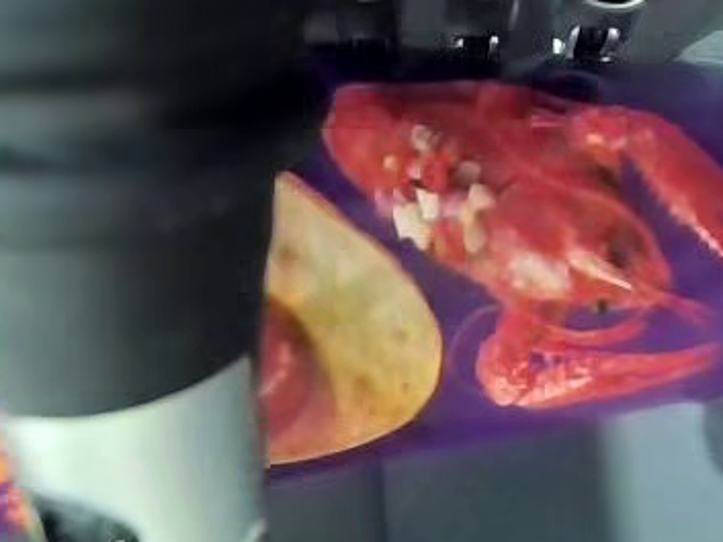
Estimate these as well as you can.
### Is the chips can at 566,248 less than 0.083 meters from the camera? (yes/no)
No.

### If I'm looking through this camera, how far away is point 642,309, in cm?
11.2 centimeters.

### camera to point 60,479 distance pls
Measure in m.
0.070 meters.

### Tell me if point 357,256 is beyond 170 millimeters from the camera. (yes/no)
No.

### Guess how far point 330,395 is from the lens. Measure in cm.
9.9 centimeters.

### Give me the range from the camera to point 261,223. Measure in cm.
6.4 centimeters.

